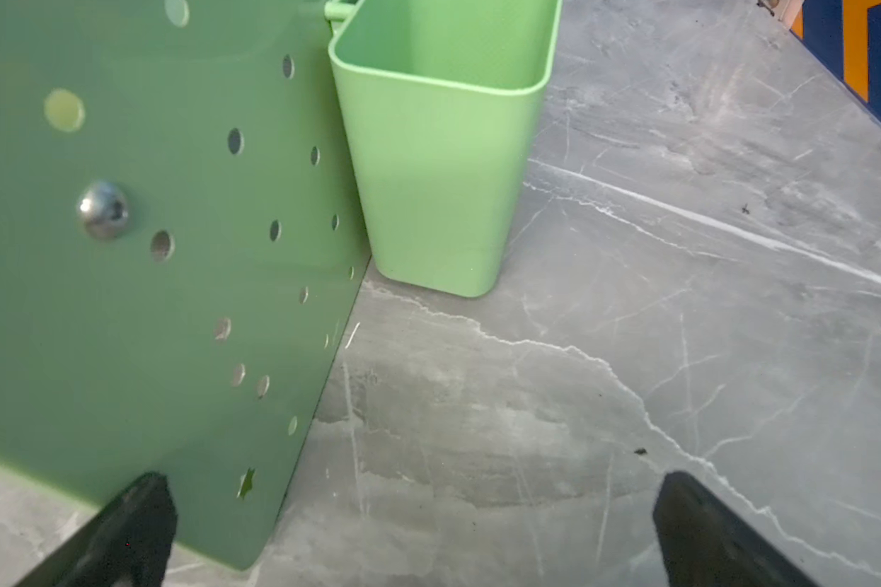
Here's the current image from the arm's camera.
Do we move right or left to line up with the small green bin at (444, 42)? right
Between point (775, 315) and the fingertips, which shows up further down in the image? the fingertips
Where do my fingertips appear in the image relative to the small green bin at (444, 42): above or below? below
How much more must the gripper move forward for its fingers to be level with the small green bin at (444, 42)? 152 mm
